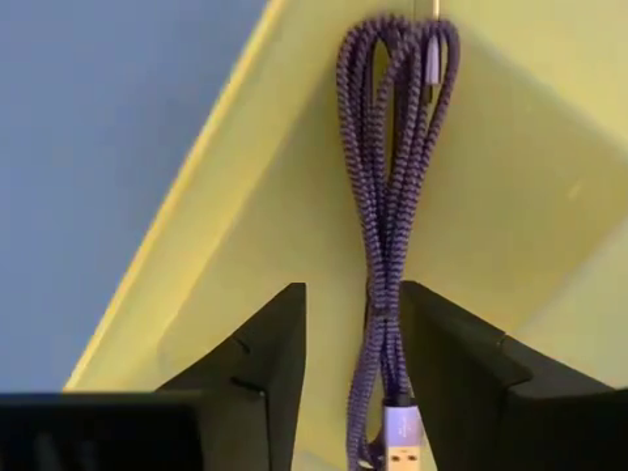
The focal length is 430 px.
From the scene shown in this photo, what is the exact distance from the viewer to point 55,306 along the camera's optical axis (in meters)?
0.176

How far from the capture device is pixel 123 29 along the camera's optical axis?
5.51 inches

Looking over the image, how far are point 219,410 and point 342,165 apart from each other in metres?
0.112

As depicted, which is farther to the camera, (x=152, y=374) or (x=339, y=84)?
(x=152, y=374)

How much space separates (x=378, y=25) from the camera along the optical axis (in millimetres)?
122

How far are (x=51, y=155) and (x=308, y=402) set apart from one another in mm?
135

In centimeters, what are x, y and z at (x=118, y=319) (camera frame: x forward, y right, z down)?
(17.4, -7.9, 3.4)

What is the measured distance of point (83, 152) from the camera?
15.5cm

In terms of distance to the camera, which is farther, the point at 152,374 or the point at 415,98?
the point at 152,374

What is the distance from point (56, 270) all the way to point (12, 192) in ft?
0.109

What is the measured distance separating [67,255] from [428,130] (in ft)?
0.467

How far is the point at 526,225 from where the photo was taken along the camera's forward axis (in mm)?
141

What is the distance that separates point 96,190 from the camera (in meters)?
0.158

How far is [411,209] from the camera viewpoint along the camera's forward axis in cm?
13.0

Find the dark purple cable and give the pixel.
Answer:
(387,223)

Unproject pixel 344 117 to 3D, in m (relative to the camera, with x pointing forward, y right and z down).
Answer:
(0.127, 0.009, -0.035)

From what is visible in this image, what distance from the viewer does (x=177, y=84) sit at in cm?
14.3

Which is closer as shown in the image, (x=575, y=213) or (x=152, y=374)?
(x=575, y=213)
